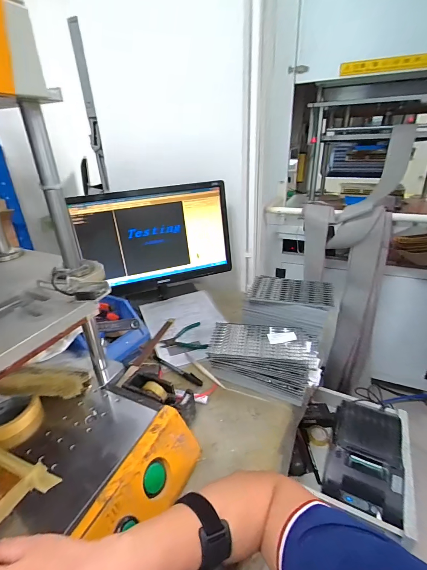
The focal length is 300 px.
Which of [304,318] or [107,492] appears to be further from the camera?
[304,318]

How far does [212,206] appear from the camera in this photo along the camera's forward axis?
2.833ft

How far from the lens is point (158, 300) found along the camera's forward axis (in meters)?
0.94

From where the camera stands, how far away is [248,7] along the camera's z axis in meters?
0.72

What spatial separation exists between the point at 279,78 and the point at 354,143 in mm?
609

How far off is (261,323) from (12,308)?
0.51 meters

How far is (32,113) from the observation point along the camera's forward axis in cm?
37.0

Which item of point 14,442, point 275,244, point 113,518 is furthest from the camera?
point 275,244

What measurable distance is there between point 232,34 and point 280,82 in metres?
0.39

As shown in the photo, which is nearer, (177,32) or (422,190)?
(177,32)

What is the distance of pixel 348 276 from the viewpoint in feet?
3.42

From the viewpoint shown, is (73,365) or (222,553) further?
(73,365)

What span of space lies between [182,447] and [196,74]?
98.6cm

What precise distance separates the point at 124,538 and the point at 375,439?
1.779 feet

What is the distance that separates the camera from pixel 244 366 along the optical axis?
0.60 meters

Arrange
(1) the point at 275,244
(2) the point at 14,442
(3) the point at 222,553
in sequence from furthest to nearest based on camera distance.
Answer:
(1) the point at 275,244 > (2) the point at 14,442 > (3) the point at 222,553

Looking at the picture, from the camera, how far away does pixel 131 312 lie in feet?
2.38

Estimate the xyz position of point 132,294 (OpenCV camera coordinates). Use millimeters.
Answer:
(-259, 32, 944)

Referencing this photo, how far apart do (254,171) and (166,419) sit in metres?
0.77

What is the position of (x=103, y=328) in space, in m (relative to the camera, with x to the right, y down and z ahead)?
(-0.253, 0.099, 0.682)

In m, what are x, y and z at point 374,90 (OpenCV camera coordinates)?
(0.729, -0.879, 1.342)

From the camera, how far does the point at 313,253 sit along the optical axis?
1044 millimetres

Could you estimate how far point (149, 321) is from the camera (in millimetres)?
823
